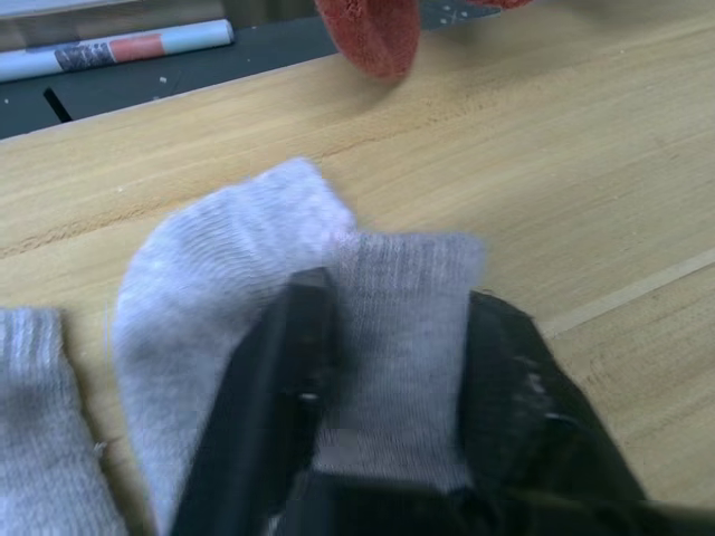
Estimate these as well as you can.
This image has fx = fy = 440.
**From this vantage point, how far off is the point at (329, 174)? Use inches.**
5.2 inches

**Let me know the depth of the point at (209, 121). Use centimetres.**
14.0 centimetres

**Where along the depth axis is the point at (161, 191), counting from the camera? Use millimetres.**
127 millimetres

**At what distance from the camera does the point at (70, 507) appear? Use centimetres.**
8.0 centimetres

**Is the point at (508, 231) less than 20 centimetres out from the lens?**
Yes

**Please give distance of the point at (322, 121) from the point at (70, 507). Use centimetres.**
11.7 centimetres

